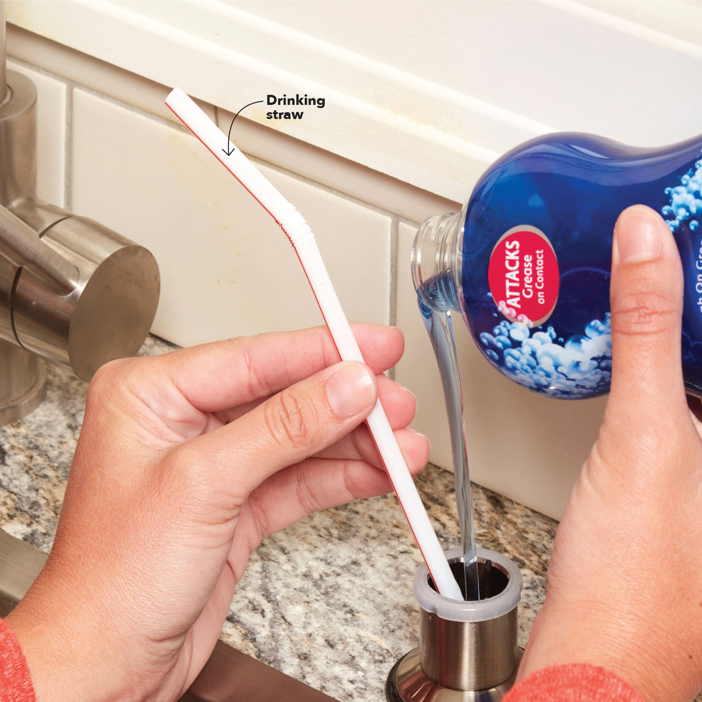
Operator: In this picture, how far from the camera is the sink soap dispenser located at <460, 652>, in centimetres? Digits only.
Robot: 50.6
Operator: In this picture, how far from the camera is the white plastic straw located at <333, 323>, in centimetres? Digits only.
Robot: 46.7
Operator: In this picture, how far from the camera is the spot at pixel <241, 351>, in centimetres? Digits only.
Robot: 51.2
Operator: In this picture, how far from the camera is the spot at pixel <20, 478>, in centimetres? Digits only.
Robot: 61.3
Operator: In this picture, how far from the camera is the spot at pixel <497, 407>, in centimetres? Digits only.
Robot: 58.2
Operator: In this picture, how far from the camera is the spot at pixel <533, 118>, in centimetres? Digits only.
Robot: 54.2
